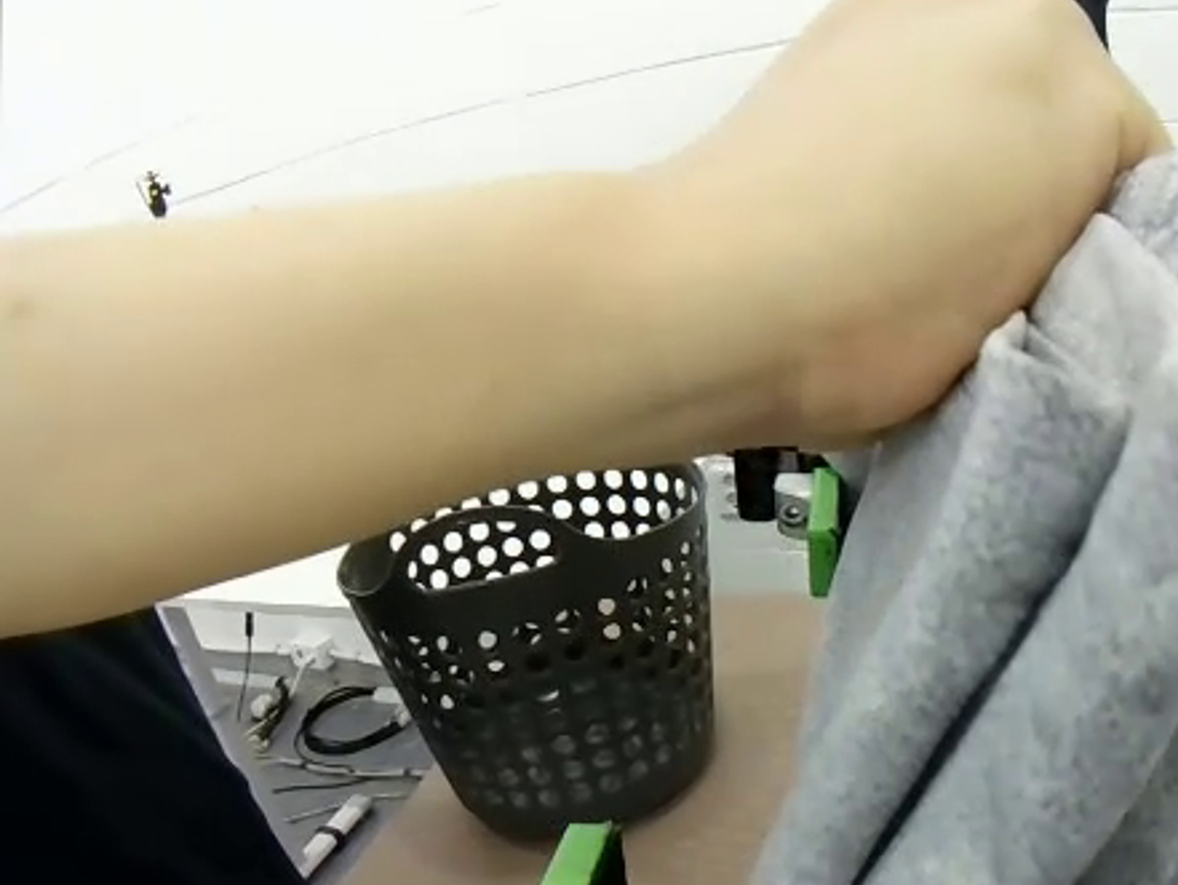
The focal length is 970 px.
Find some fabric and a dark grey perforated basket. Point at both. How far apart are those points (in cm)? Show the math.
Fabric: at (81, 880), depth: about 45.0 cm
Dark grey perforated basket: at (538, 618), depth: about 50.5 cm
Offset across the image: about 31.7 cm
Depth offset = 50.5 - 45.0 = 5.5 cm
Straight-line distance = sqrt(offset across the image^2 + depth offset^2) = sqrt(31.7^2 + 5.5^2) = 32.2 cm
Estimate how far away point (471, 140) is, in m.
1.773
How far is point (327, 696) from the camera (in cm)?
242.0
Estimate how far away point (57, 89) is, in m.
1.982
